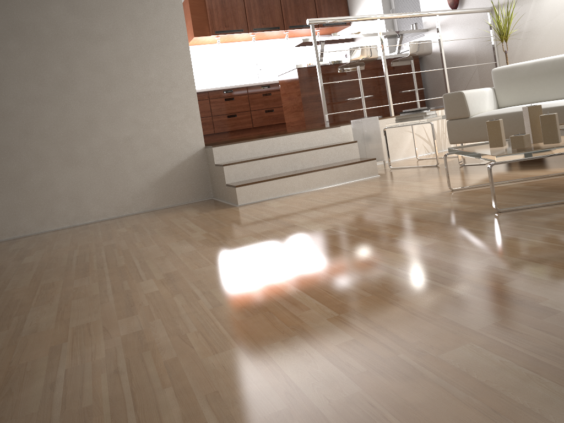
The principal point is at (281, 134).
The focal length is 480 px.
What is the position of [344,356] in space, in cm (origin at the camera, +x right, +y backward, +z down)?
(14, -106, 49)

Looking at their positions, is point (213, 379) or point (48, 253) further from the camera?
point (48, 253)

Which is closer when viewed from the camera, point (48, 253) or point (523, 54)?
point (48, 253)

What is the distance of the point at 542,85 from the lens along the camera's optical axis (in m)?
3.76

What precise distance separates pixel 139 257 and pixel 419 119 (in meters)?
2.67

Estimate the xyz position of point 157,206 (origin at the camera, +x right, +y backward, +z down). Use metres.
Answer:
(-1.03, -3.99, 0.59)

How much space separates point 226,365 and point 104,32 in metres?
3.36

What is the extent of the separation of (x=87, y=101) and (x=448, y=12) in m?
3.78

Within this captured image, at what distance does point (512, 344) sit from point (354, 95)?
5322 mm

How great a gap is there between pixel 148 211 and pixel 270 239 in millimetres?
1945

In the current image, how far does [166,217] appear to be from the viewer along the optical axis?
3490 millimetres

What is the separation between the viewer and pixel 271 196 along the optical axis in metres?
3.57

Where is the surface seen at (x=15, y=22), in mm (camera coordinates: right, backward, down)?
(-2022, -3655, -849)

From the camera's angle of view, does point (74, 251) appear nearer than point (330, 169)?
Yes

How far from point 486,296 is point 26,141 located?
3.45 metres

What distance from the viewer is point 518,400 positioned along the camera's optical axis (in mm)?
818

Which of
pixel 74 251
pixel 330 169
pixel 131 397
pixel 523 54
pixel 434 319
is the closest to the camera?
pixel 131 397

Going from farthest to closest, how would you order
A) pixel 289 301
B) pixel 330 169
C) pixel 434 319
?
pixel 330 169 > pixel 289 301 > pixel 434 319

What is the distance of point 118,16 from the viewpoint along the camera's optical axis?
3937 mm

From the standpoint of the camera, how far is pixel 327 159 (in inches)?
159

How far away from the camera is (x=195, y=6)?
722 cm

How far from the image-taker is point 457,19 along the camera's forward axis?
597 cm

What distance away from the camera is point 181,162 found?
4078 millimetres
